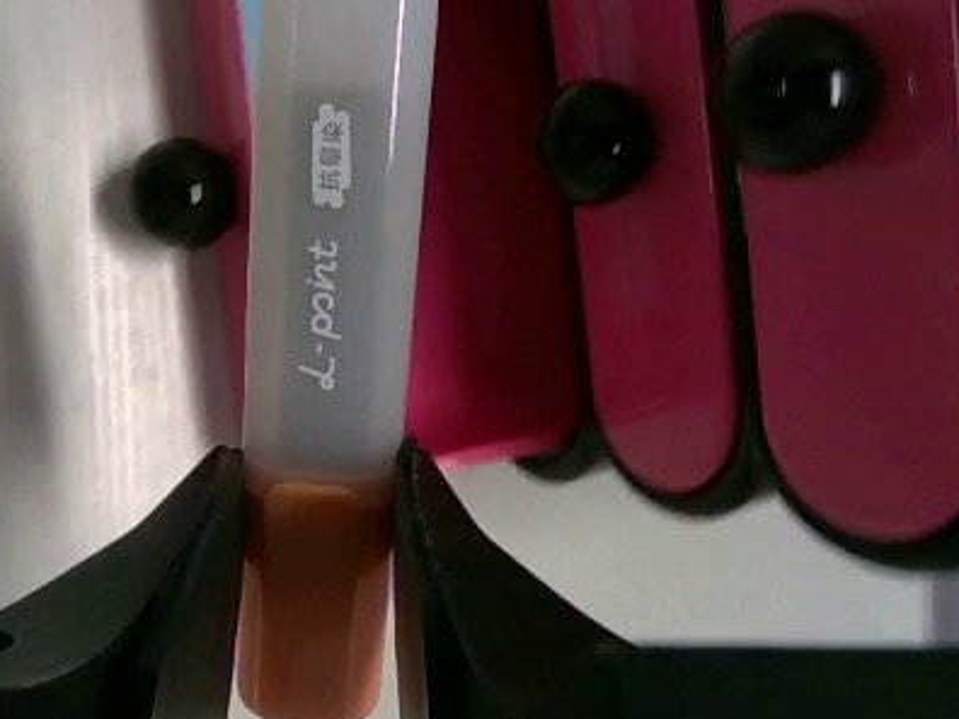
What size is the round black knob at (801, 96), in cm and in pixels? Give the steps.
Physical span ≈ 2.7 cm
Edges: (762, 23), (833, 155)
Span in pixels = √((833 − 762)² + (155 − 23)²) = 150 px
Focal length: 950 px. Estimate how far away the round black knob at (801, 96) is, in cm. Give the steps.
Depth = focal length × physical span ÷ span in pixels = 950 × 2.7 ÷ 150 = 17.1 cm
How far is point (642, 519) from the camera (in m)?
0.36
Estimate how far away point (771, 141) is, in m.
0.17
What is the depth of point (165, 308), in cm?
27.8
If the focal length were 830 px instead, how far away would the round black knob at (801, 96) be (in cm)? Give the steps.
Depth = focal length × physical span ÷ span in pixels = 830 × 2.7 ÷ 150 = 14.9 cm
